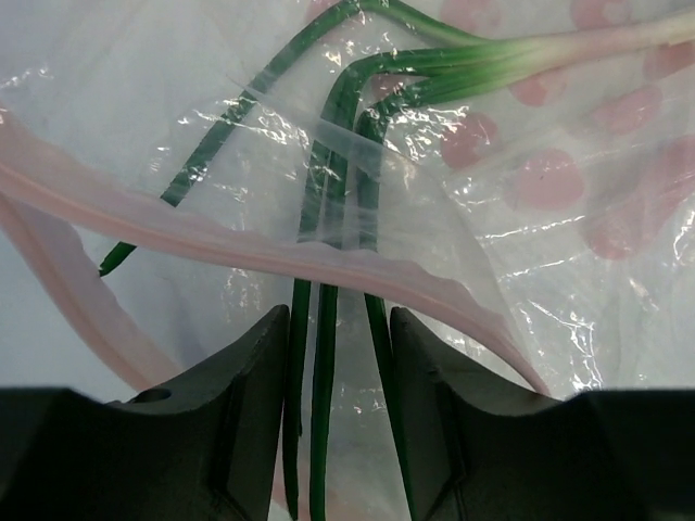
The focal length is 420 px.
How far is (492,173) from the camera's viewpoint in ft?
0.539

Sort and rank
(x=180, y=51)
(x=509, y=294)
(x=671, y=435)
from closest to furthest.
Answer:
1. (x=671, y=435)
2. (x=509, y=294)
3. (x=180, y=51)

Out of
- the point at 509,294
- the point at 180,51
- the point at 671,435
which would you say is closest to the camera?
the point at 671,435

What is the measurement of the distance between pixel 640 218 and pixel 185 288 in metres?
0.179

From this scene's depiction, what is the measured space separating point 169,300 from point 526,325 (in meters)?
0.136

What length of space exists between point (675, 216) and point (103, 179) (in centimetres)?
22.9

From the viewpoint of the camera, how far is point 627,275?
6.31 inches

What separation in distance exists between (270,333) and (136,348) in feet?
0.267

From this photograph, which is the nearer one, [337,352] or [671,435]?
[671,435]

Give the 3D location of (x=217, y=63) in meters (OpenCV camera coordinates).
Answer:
(-0.053, -0.082, 0.176)

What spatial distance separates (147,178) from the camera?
171mm

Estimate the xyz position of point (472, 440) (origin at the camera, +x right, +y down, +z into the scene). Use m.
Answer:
(0.018, 0.025, 0.057)

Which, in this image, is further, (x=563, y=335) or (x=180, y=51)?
(x=180, y=51)

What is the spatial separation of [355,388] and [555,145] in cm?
12.3

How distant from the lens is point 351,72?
0.168m

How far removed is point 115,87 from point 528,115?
0.172 m

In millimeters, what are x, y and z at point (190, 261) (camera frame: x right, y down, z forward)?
(-60, 1, 165)

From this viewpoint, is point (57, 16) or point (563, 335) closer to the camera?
point (563, 335)

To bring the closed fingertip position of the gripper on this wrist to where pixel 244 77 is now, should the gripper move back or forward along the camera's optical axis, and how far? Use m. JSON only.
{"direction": "forward", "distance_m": 0.024}

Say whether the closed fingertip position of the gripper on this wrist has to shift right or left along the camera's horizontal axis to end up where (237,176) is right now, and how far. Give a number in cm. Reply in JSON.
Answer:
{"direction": "left", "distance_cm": 4.1}

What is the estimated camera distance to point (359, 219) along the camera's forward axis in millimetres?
161

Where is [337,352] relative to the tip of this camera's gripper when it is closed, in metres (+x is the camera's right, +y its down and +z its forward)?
(-0.001, 0.015, 0.008)

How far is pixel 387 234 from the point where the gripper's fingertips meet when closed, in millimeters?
36

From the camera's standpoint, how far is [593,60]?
166mm

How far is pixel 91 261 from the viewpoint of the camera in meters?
0.168

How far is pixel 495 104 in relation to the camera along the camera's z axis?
167 mm

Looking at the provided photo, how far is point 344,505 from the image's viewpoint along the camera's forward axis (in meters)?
0.156
